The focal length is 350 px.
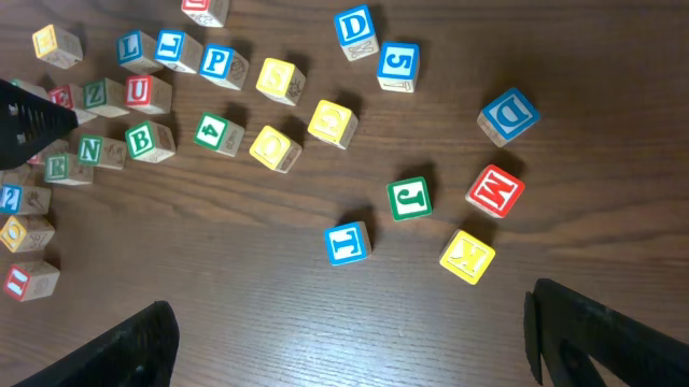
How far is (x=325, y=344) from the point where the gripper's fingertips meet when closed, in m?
0.238

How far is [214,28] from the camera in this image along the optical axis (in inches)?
14.22

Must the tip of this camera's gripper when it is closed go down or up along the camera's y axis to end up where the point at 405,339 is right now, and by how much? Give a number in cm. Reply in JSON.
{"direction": "down", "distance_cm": 9.0}

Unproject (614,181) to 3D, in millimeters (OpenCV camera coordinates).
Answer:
(209, -8, 265)

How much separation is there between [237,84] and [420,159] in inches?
7.47

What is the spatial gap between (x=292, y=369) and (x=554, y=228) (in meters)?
0.254

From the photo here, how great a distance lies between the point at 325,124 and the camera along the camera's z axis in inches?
11.50

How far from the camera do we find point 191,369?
13.40 inches

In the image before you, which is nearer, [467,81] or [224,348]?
[467,81]

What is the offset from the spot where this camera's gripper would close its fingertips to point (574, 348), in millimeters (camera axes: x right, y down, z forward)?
(55, 2, -14)

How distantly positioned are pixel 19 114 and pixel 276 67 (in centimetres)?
20.2

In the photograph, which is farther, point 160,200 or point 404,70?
point 160,200

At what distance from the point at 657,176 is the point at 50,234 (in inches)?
22.99

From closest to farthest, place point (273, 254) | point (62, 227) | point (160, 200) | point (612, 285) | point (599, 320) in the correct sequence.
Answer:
1. point (599, 320)
2. point (612, 285)
3. point (273, 254)
4. point (160, 200)
5. point (62, 227)

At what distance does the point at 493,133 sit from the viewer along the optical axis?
0.272 metres

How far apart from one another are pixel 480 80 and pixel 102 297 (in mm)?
435

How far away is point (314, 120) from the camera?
0.295 m

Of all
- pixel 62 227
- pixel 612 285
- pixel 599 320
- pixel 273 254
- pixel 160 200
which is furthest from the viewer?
pixel 62 227

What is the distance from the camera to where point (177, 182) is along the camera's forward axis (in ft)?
1.177

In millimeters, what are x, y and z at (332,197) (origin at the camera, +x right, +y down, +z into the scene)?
(-8, 5, 318)

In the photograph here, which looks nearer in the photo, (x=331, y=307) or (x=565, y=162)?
(x=565, y=162)

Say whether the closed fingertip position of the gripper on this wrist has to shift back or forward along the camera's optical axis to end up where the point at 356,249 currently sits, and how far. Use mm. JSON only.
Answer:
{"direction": "forward", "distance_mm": 183}

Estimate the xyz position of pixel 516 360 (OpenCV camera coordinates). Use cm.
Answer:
(13.8, 13.3, 27.2)

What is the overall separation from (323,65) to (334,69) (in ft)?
0.039

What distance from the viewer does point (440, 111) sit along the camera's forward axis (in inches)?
11.83

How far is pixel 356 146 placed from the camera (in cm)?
31.6

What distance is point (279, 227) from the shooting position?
328 millimetres
